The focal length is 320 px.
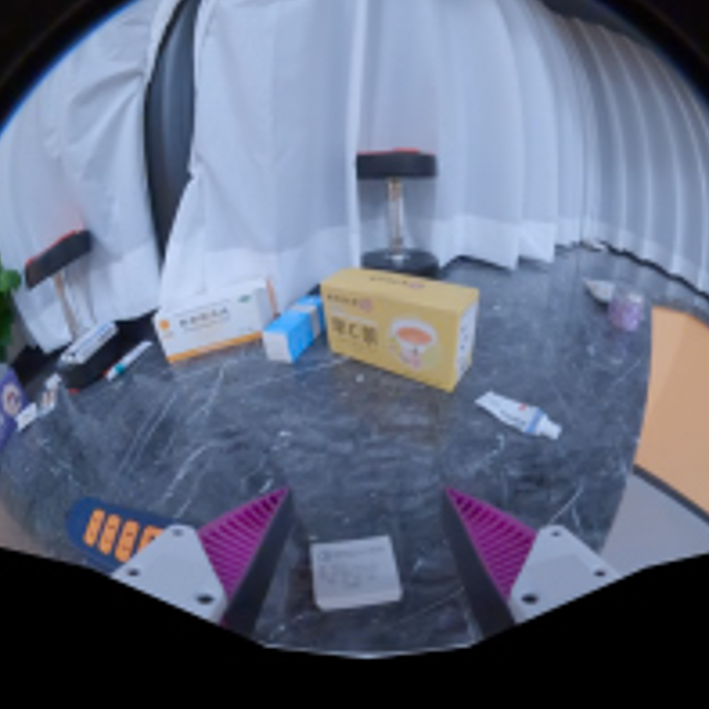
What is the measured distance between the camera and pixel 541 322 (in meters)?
0.459

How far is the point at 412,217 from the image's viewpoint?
620 millimetres

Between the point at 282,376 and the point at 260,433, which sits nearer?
the point at 260,433

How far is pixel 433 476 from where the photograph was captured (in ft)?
0.793

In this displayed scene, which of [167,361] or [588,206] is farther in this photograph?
[588,206]

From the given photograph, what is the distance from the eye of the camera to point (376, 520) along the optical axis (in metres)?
0.213

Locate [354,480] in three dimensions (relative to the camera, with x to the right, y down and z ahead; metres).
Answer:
(-0.001, 0.104, 0.246)

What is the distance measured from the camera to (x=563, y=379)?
330 mm

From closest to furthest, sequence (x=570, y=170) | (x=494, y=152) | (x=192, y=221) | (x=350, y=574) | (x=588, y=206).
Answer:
(x=350, y=574), (x=192, y=221), (x=494, y=152), (x=570, y=170), (x=588, y=206)

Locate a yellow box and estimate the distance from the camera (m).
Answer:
(401, 325), 0.328 m

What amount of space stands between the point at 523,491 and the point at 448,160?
2.014ft

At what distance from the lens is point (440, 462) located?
0.832 feet

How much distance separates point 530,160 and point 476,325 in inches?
20.29

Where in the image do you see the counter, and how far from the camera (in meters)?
(397,458), 0.262 meters

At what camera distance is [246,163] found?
0.366 m

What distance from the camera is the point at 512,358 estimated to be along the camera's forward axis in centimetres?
37.7

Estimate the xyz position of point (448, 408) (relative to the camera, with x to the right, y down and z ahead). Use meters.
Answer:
(0.095, 0.054, 0.309)

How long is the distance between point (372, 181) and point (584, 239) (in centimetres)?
118.3

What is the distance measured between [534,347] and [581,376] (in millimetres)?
84
